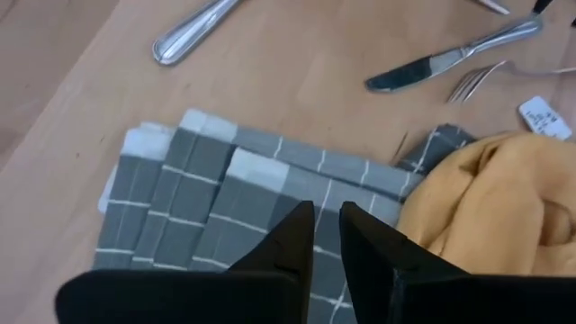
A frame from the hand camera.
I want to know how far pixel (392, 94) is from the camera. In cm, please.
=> Around 24.9 cm
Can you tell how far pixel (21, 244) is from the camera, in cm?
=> Around 17.4 cm
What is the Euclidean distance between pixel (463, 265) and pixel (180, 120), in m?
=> Around 0.231 m
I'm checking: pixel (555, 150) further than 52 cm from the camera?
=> No
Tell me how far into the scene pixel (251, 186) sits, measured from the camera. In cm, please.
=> Around 20.4 cm
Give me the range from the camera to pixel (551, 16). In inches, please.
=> Around 12.0 in
